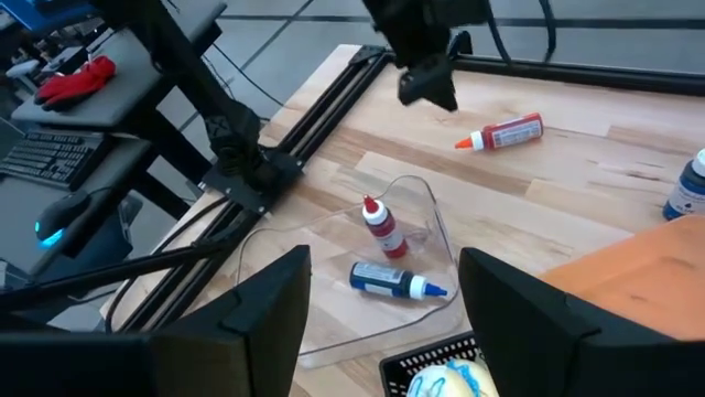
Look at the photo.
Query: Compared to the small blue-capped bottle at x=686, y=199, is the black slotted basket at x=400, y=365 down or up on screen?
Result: Down
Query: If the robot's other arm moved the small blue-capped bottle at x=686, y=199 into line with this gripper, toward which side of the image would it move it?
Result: Left
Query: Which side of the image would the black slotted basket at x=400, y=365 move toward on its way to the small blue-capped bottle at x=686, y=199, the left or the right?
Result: Right
